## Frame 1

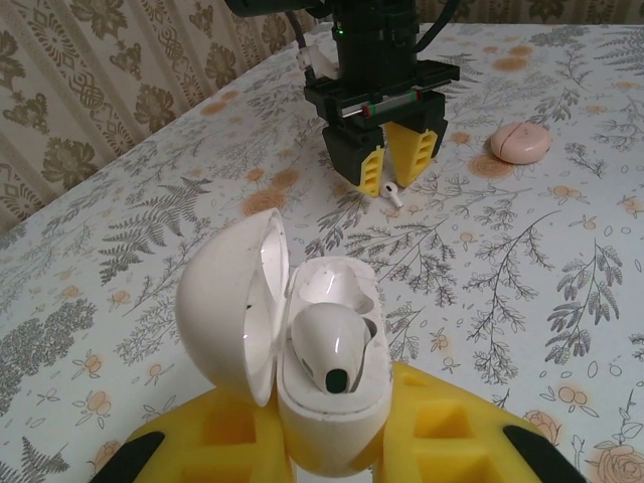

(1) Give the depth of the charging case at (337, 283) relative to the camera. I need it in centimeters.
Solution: 9.2cm
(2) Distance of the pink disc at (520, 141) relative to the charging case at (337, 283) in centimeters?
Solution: 32.5cm
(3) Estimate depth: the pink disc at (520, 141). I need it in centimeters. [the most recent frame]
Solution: 34.9cm
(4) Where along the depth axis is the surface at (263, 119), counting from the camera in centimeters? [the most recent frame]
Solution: 52.2cm
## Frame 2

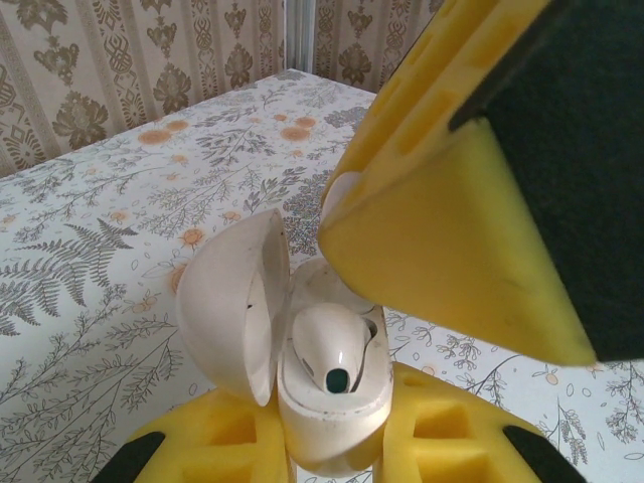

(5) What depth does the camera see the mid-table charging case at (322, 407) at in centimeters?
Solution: 6.1cm
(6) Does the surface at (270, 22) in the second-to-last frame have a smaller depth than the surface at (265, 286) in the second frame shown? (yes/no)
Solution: No
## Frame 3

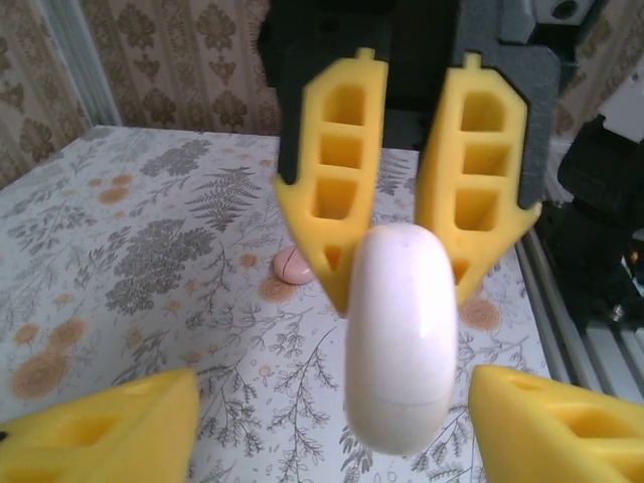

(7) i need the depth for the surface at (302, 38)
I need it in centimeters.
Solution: 10.6cm
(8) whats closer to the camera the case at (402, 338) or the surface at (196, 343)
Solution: The case at (402, 338)
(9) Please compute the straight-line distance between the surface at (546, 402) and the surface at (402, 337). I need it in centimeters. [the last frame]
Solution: 2.9cm
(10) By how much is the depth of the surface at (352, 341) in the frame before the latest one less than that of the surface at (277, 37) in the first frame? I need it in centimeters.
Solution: 65.4cm
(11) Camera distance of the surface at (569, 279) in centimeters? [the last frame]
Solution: 40.2cm
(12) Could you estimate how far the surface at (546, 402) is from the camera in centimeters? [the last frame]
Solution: 7.0cm
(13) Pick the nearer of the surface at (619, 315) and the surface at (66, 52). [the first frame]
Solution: The surface at (619, 315)
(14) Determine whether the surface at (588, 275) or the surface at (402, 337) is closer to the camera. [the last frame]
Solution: The surface at (402, 337)
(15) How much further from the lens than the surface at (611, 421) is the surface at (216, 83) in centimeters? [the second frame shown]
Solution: 37.7cm
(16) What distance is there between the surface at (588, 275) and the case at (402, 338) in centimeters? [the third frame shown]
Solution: 42.5cm
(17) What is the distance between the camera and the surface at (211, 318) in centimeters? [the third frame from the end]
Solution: 6.1cm
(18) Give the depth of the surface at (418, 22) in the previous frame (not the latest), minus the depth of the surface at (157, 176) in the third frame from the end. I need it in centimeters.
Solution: 14.7cm
